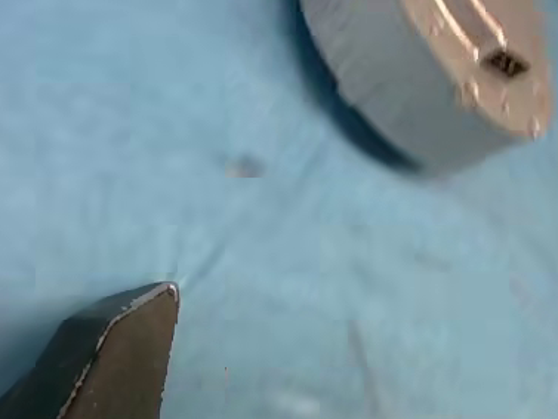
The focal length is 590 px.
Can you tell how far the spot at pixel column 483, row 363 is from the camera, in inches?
6.4 in
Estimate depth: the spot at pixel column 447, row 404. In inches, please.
5.8 in
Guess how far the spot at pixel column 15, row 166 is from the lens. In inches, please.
4.1 in
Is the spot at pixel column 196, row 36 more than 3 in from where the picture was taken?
Yes
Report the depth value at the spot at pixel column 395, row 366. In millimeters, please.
142 mm
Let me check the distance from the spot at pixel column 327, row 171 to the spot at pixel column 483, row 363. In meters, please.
0.073 m
